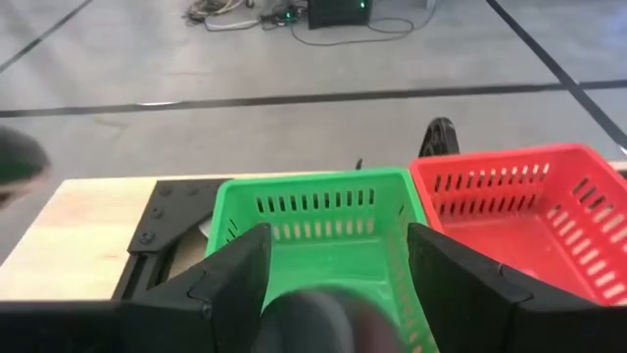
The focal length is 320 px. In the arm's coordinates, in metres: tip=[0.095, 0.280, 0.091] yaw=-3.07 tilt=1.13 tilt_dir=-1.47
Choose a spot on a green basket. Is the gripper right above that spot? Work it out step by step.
Green basket: pixel (338, 215)
Where the gripper would land: (344, 335)
Gap right in the image ≈ 0.000 m
Gap up in the image ≈ 0.064 m
Image right, in the arm's axes = (cos(yaw), sin(yaw)) = (cos(-3.07), sin(-3.07)) = (-0.997, -0.072)
Image up, in the arm's axes = (-sin(yaw), cos(yaw)) = (0.072, -0.997)
Move = gap right × image right + gap up × image up = 0.000 × (-0.997, -0.072) + 0.064 × (0.072, -0.997) = (0.005, -0.064) m
Target = tip + move = (0.095, 0.280) + (0.005, -0.064) = (0.100, 0.216) m
Distance to move = √(0.005² + (-0.064)²) = 0.064 m
Lined up (within 0.02 m)? 0.064 ≥ 0.02, so no
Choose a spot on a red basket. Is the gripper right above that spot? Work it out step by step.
Red basket: pixel (527, 204)
Where the gripper would land: (344, 335)
Gap right in the image ≈ 0.132 m
Gap up in the image ≈ 0.078 m
Image right, in the arm's axes = (cos(yaw), sin(yaw)) = (cos(-3.07), sin(-3.07)) = (-0.997, -0.072)
Image up, in the arm's axes = (-sin(yaw), cos(yaw)) = (0.072, -0.997)
Move = gap right × image right + gap up × image up = 0.132 × (-0.997, -0.072) + 0.078 × (0.072, -0.997) = (-0.126, -0.087) m
Target = tip + move = (0.095, 0.280) + (-0.126, -0.087) = (-0.031, 0.193) m
Distance to move = √((-0.126)² + (-0.087)²) = 0.153 m
Lined up (within 0.02 m)? 0.153 ≥ 0.02, so no
